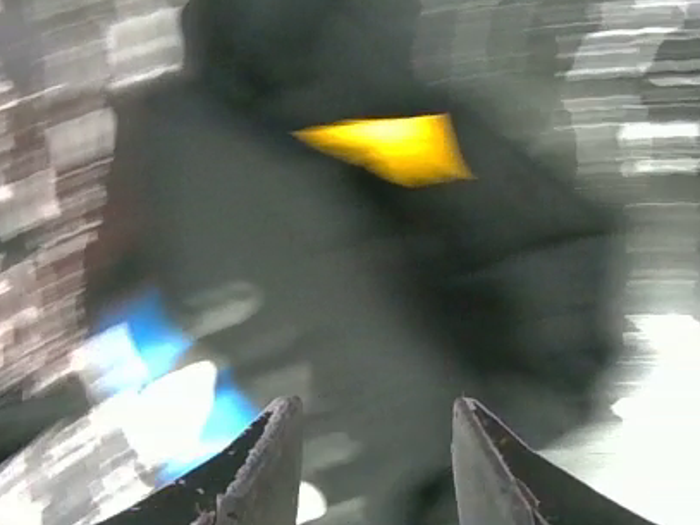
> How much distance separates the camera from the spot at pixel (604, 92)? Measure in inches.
Approximately 9.7 inches.
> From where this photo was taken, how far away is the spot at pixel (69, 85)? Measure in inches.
Close to 16.1 inches.
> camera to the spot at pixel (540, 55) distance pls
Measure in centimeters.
Its depth is about 25.6 centimeters.
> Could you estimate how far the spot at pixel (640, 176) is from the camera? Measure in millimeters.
Approximately 243 millimeters.
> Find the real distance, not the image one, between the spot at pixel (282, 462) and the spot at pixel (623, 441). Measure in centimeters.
19.6 centimeters
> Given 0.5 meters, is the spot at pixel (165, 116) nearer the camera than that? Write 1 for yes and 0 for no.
1
